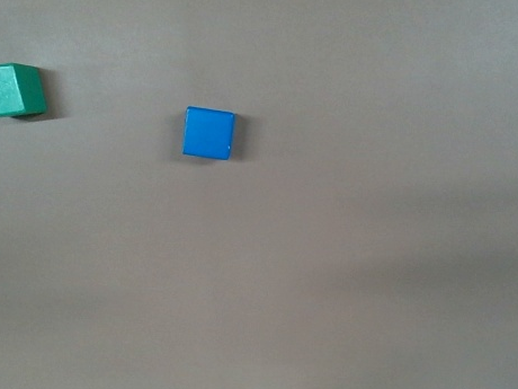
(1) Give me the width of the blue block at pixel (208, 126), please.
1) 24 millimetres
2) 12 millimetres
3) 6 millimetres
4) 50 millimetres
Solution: 4
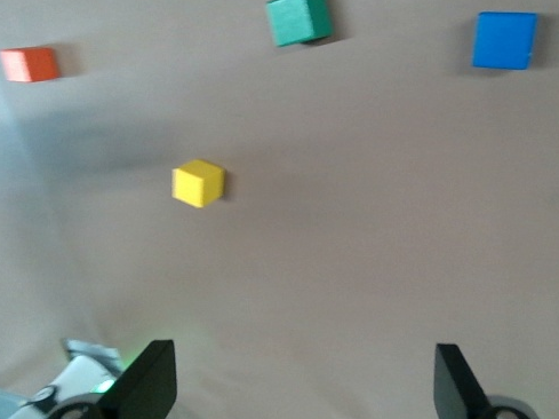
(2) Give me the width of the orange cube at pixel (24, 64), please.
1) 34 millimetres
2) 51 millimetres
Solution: 2
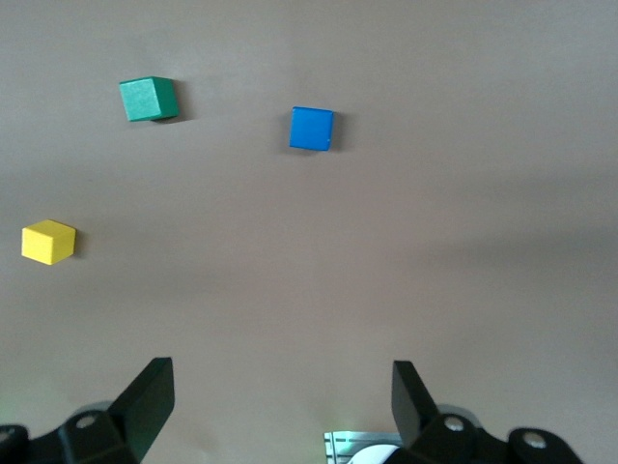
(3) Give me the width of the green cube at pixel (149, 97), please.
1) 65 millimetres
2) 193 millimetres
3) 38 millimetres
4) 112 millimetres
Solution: 1
